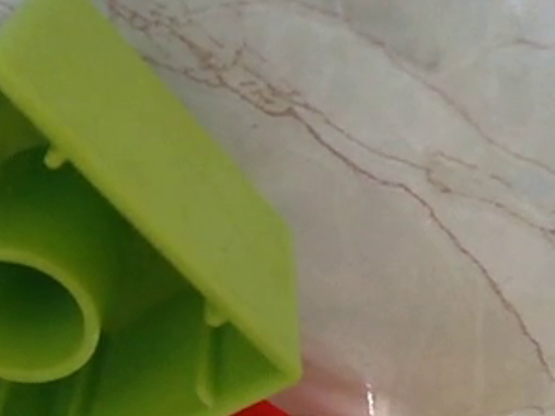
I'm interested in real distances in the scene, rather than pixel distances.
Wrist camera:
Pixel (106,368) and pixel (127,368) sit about 3 mm from each other.
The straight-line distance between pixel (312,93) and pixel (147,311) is 23 mm.
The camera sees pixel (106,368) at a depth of 61 mm.
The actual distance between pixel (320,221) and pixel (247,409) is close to 25 mm.
